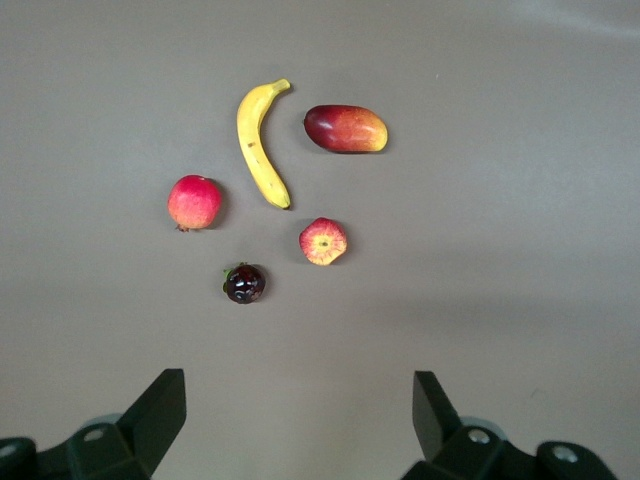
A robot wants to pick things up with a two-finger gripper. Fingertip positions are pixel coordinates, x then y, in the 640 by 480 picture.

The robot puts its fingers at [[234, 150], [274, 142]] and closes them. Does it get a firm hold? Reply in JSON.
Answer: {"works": true}

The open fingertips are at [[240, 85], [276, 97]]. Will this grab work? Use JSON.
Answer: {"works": false, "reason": "off_balance"}

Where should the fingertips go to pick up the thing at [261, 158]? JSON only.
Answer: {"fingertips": [[237, 145], [272, 144]]}

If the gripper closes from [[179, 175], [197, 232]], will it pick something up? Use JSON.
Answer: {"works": true}

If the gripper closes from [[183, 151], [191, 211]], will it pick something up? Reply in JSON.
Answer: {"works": false, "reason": "finger_hits_object"}

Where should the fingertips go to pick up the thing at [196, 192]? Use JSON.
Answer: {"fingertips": [[194, 171], [198, 231]]}

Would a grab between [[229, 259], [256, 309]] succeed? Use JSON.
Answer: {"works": true}

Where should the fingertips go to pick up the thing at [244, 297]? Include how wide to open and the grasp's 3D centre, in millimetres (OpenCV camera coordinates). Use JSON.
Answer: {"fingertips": [[229, 264], [263, 301]], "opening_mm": 79, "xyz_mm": [-120, 60, 609]}

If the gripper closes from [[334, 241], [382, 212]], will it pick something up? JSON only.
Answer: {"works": false, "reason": "finger_hits_object"}

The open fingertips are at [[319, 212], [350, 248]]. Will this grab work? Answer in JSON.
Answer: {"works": true}

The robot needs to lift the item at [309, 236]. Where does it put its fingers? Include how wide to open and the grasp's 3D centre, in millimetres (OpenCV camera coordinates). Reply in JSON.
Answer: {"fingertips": [[295, 229], [350, 250]], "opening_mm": 88, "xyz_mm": [0, -7, 583]}

